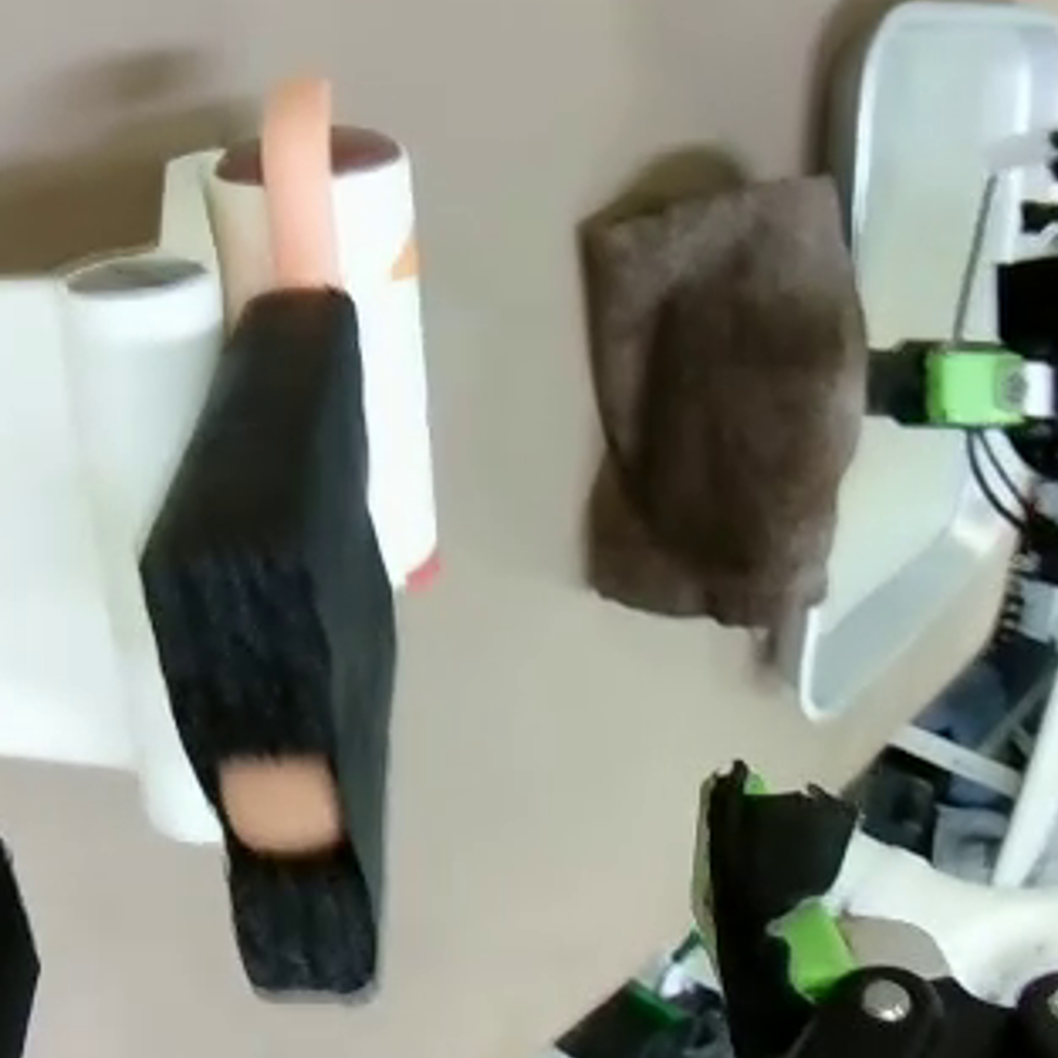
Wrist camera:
Query: I'm curious how long the cloth @ (725, 312) is. Roughly is fine. Don't use digits.
Result: one hundred fifty millimetres
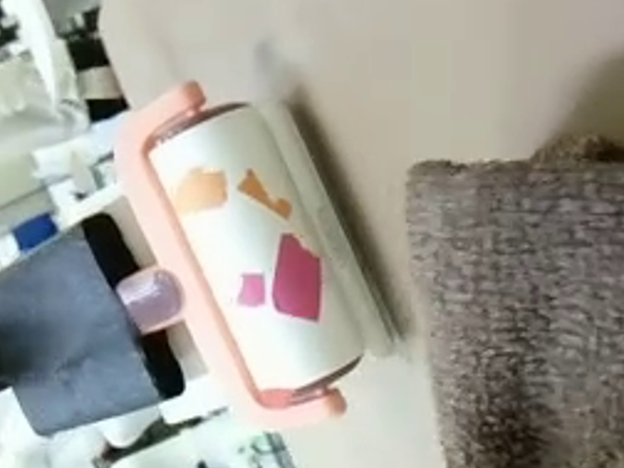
Query: I'm curious how long the roller is. Roughly is fine. Don't use digits.
Result: one hundred thirty-four millimetres
